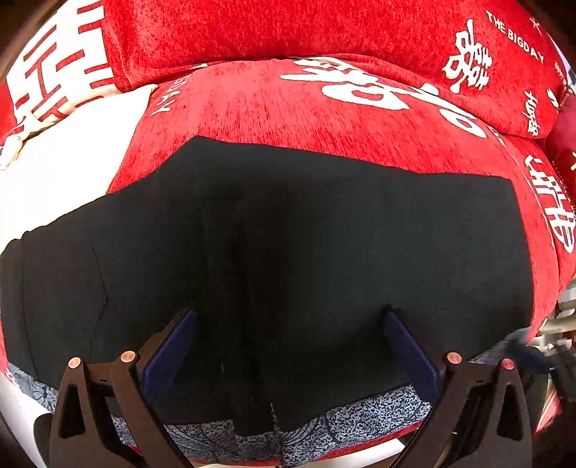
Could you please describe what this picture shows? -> A piece of black clothing with a grey speckled inner edge lies on a red fabric with white lettering, with dark gripper fingers reaching in from the bottom of the view.
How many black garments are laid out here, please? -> Just one.
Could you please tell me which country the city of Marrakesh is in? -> Marrakesh is in Morocco.
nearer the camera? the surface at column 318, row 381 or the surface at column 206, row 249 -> The surface at column 318, row 381
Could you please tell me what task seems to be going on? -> A black garment seems to be being folded or arranged on a bed-like surface with grippers.
